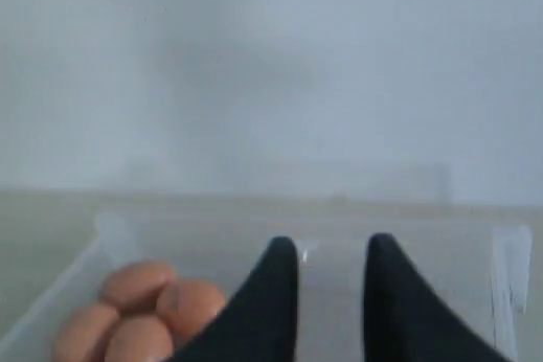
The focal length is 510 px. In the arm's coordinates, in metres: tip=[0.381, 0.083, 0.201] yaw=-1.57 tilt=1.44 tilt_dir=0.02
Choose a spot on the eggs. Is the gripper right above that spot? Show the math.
Eggs: pixel (135, 323)
Spot straight below the gripper: below the image
Gap right in the image: about -0.155 m
Gap up in the image: about 0.159 m
Image right, in the arm's axes = (cos(yaw), sin(yaw)) = (cos(-1.57), sin(-1.57)) = (0.001, -1.000)
Image up, in the arm's axes = (-sin(yaw), cos(yaw)) = (1.000, 0.001)
Move = gap right * image right + gap up * image up = -0.155 * (0.001, -1.000) + 0.159 * (1.000, 0.001) = (0.159, 0.155) m
Goal = tip + move = (0.381, 0.083) + (0.159, 0.155) = (0.540, 0.238) m
Distance to move = sqrt(0.159^2 + 0.155^2) = 0.222 m
Lined up (within 0.02 m)? 0.222 >= 0.02, so no
